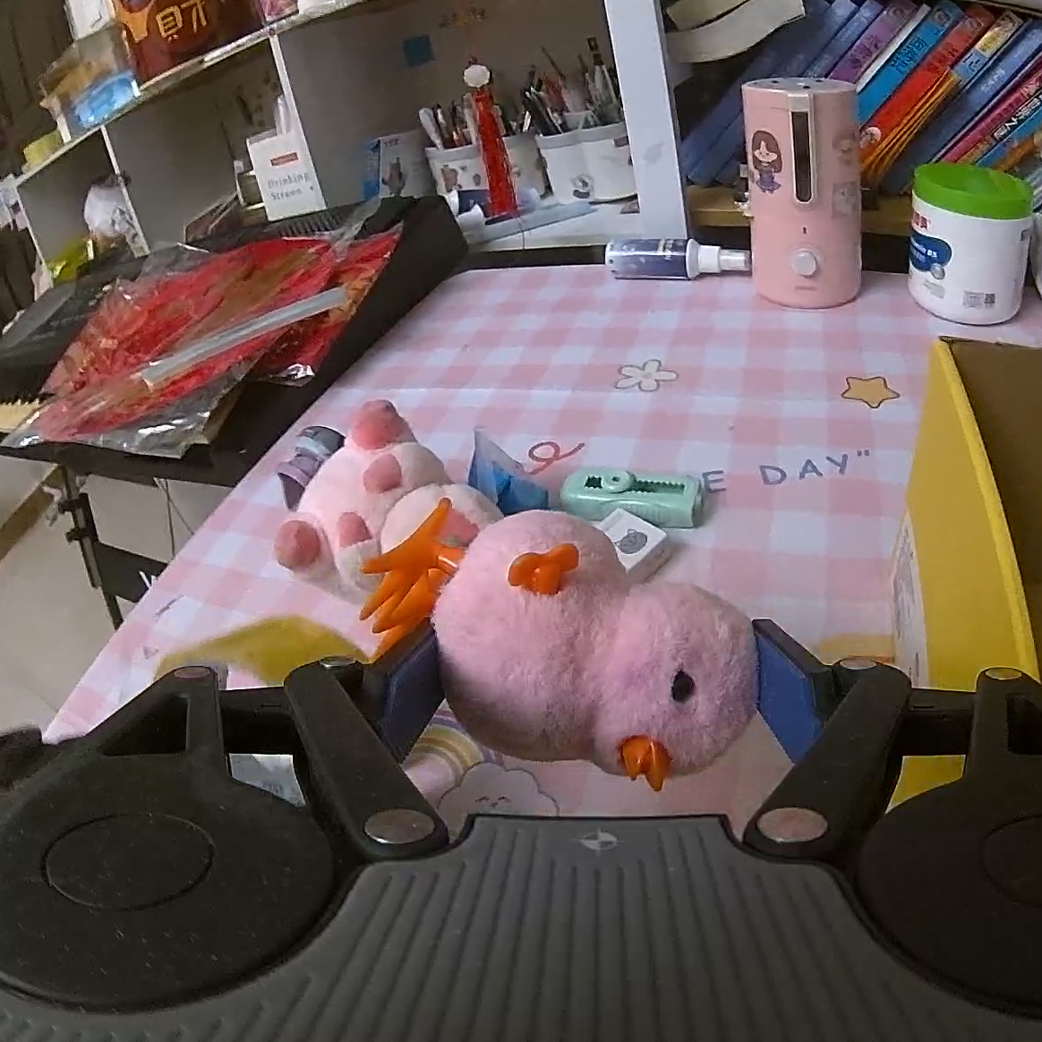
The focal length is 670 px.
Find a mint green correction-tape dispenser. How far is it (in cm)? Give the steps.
Pixel: (632, 497)
Endpoints: (559, 491), (703, 504)
Apparent size = sqrt((703 - 559)**2 + (504 - 491)**2) = 145 px
True size ~ 7.2 cm
Depth = focal length * true size / apparent size = 670 * 7.2 / 145 = 33.3 cm
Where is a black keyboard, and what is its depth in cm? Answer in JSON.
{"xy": [377, 311], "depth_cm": 54.6}
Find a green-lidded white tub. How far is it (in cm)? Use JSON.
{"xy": [968, 246], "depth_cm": 39.4}
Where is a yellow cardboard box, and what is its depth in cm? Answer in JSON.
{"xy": [968, 524], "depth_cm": 15.7}
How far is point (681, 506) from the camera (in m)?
0.318
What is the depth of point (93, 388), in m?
0.461
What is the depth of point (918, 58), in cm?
45.8
